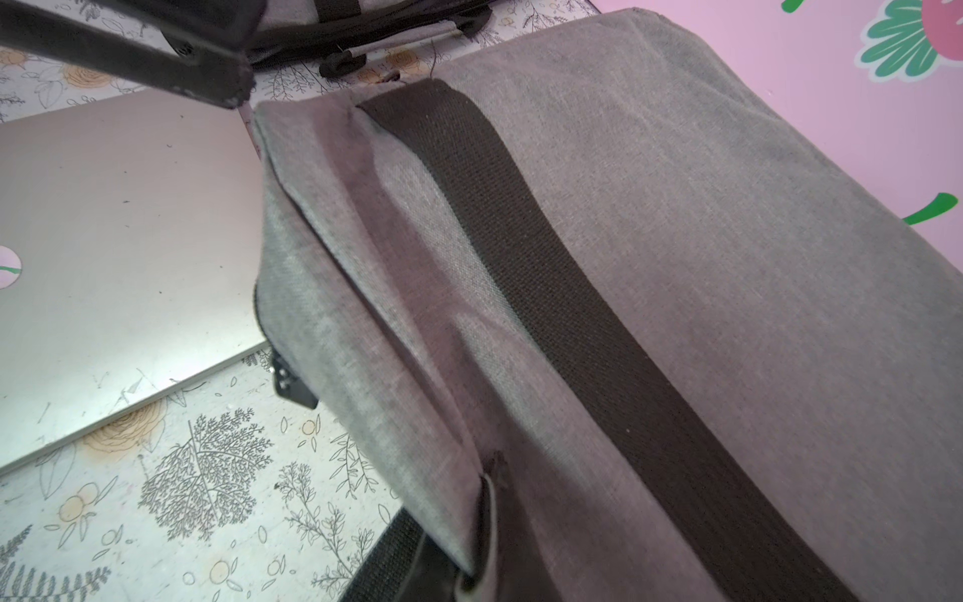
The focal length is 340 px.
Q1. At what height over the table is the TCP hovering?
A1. about 12.1 cm

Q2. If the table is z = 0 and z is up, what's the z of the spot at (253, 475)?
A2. about 0.0 cm

